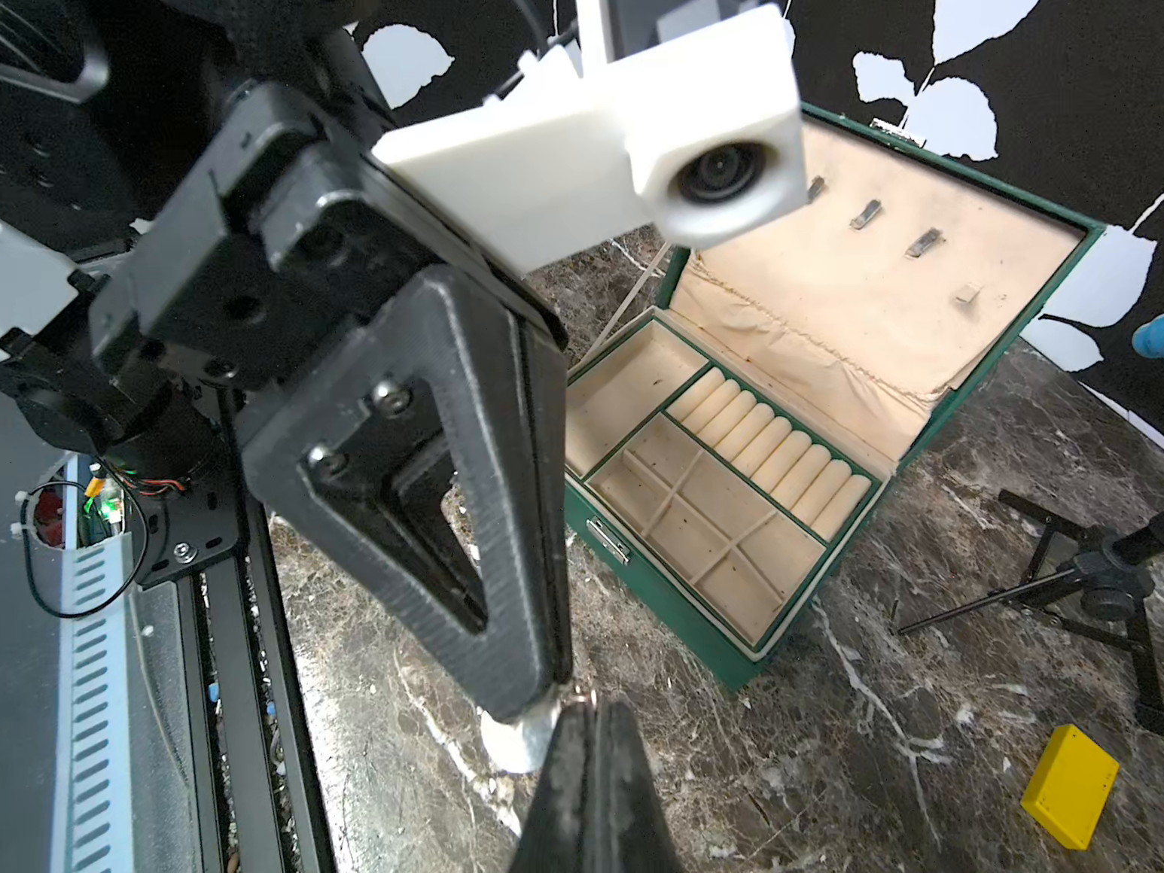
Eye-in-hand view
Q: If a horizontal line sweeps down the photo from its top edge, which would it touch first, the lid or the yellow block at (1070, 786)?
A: The lid.
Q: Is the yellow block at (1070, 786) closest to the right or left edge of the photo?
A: Right.
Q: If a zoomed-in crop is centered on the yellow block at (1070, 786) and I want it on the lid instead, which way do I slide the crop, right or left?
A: Left.
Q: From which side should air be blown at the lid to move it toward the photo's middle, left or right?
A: Right.
